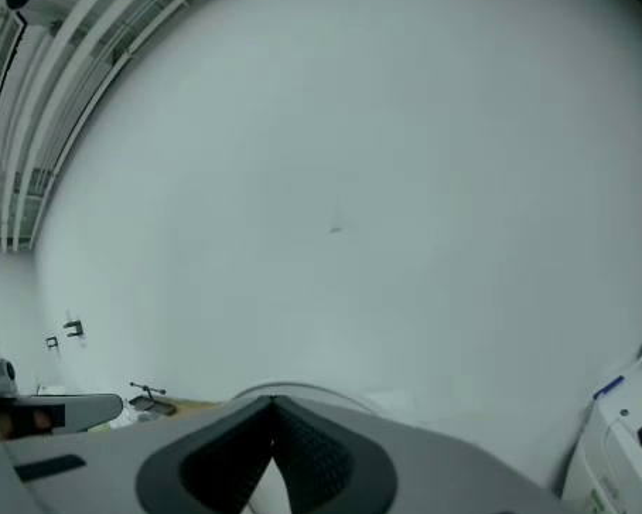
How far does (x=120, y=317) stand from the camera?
65.3 centimetres

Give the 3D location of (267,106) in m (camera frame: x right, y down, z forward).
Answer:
(-0.127, -0.420, 0.531)

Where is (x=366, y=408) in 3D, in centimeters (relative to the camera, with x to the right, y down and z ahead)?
(6.5, 18.4, 23.1)

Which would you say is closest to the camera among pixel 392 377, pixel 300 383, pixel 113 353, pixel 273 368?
pixel 300 383

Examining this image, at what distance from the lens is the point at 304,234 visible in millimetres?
493

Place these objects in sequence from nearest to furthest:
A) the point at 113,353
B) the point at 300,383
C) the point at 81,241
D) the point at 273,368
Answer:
the point at 300,383
the point at 273,368
the point at 113,353
the point at 81,241

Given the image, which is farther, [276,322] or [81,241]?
[81,241]

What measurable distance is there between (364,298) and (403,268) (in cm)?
10.2

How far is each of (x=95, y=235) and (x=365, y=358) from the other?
134.5 cm

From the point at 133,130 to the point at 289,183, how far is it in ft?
2.910

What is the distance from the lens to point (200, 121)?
585 millimetres

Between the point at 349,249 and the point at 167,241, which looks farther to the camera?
the point at 167,241

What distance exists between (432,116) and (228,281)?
636 mm

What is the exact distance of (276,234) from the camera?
507 mm

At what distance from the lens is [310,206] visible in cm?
49.3

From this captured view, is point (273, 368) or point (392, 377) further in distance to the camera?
point (273, 368)

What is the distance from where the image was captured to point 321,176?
49.1 cm

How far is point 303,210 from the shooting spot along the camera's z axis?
49.6 centimetres

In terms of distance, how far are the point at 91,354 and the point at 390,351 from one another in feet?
5.342

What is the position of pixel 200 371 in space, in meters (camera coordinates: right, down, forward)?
(-0.372, 0.361, 0.539)

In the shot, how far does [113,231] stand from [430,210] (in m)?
1.167

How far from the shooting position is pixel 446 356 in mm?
410

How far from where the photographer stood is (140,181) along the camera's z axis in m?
0.648
